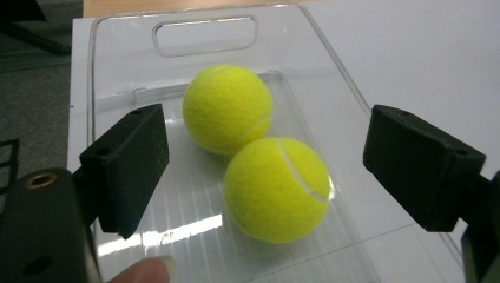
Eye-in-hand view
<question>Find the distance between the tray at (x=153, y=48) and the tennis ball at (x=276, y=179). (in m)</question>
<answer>0.151</answer>
